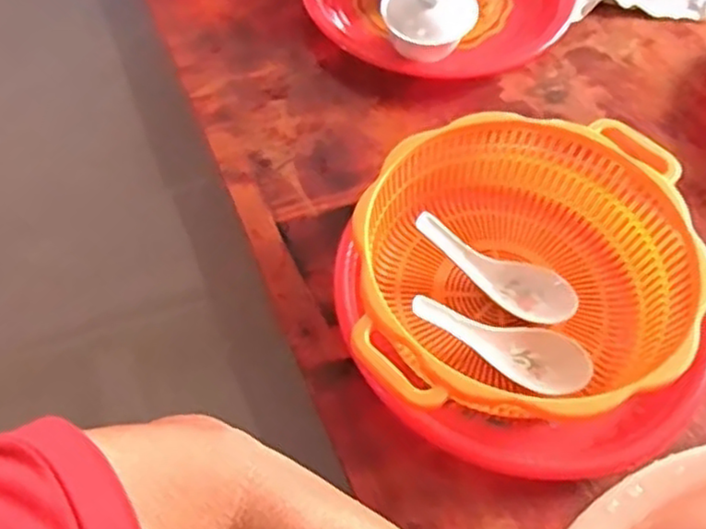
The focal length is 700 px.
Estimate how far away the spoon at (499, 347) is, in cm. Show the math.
Edge pixels: (411, 310), (592, 378)
True span across the view ~ 13.4 cm
Span in the image = sqrt((592 - 411)**2 + (378 - 310)**2) = 193 px
Depth = focal length * true span / span in the image = 700 * 13.4 / 193 = 48.6 cm
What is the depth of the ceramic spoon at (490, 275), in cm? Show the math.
Edge pixels: (415, 225), (579, 302)
True span across the view ~ 13.2 cm
Span in the image = sqrt((579 - 415)**2 + (302 - 225)**2) = 181 px
Depth = focal length * true span / span in the image = 700 * 13.2 / 181 = 51.0 cm
